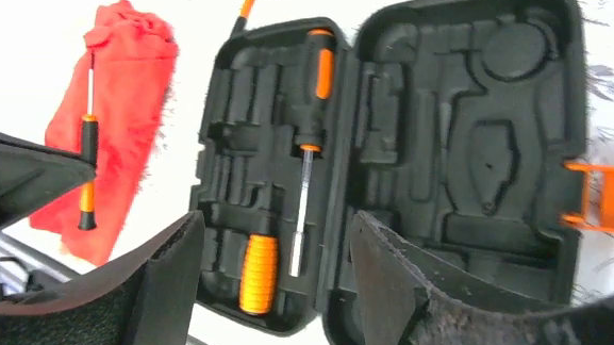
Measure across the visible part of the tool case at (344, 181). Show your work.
Actual size ≈ 29.2 cm
Edges: (192, 192), (564, 166)
Size in the image = √((564 - 192)² + (192 - 166)²) = 373 px
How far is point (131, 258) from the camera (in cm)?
9.9
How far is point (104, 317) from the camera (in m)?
0.07
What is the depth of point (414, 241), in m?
0.28
